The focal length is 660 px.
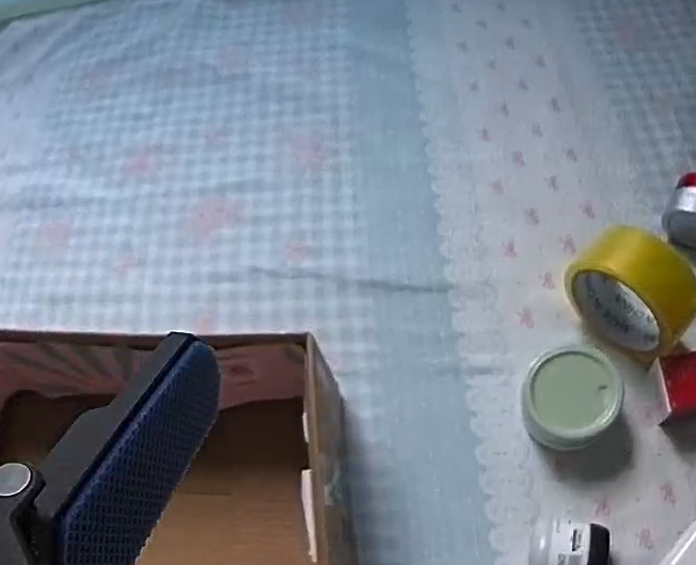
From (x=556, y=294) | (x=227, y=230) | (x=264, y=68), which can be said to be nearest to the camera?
(x=556, y=294)

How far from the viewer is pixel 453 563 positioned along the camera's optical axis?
415 mm

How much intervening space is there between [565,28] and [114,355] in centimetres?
53.0

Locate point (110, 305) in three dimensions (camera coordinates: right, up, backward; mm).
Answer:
(-208, -27, -549)

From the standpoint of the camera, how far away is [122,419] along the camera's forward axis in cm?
10.1

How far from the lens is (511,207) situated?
0.531m

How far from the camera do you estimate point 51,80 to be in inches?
27.93

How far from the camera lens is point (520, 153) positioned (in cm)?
55.6

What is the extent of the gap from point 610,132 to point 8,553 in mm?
579

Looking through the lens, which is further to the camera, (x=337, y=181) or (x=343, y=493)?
(x=337, y=181)

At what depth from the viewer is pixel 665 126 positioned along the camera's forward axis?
54.0 cm

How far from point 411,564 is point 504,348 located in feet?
0.571

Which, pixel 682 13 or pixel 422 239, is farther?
pixel 682 13

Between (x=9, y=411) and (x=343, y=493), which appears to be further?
(x=9, y=411)

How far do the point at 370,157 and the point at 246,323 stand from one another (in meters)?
0.186

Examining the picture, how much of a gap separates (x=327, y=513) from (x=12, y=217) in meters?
0.460

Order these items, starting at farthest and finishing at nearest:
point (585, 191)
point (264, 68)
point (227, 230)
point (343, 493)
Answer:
point (264, 68), point (227, 230), point (585, 191), point (343, 493)

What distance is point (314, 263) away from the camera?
0.537 meters

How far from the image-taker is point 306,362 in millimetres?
394

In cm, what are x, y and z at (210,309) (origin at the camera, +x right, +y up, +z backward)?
(-11.3, -2.4, -53.4)

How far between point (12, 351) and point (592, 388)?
415mm

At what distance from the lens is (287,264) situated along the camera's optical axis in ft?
1.774

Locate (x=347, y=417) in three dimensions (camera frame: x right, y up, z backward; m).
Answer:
(-0.003, -0.099, -0.478)
